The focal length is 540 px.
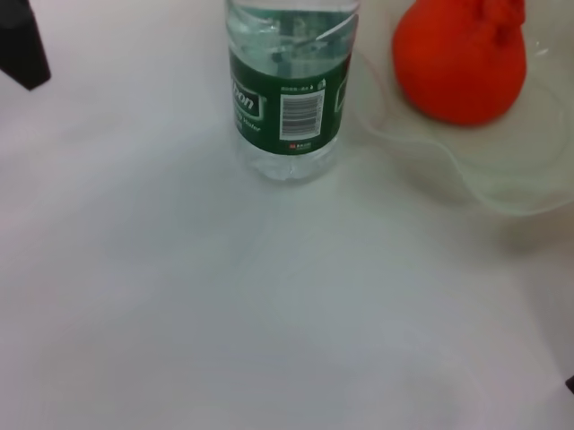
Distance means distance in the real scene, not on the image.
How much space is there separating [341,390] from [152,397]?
0.084 metres

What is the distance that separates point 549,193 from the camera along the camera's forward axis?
0.313m

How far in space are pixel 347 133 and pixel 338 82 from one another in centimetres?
8.0

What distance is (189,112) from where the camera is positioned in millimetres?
341

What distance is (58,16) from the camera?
1.270 ft

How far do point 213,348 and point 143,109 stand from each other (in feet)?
0.536

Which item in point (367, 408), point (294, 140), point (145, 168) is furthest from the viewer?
point (145, 168)

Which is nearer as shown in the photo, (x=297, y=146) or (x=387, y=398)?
(x=387, y=398)

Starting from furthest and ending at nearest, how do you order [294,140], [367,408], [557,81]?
[557,81]
[294,140]
[367,408]

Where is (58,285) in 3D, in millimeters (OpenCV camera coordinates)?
(-117, 34, 273)

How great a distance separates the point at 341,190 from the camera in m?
0.312

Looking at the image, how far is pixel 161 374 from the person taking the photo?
25.0 centimetres

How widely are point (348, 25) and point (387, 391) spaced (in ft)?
0.541

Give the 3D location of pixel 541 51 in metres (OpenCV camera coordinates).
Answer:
(0.169, -0.113, 0.375)

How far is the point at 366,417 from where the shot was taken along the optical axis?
24.3 cm

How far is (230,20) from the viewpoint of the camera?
0.779ft

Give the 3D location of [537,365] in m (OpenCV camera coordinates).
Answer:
(0.115, 0.070, 0.259)

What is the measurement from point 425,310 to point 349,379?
0.053 meters

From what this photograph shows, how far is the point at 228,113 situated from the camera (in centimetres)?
34.2

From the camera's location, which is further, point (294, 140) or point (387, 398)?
point (294, 140)

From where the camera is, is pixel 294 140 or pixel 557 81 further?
pixel 557 81

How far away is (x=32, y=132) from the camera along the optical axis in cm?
32.8

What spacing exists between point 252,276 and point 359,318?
5.8 cm
